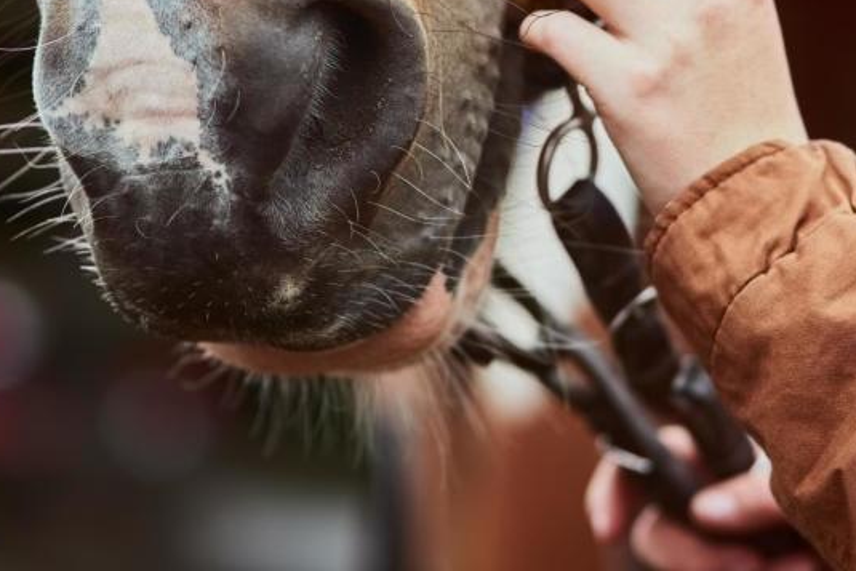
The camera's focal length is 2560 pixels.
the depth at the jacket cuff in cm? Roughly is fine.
102 cm
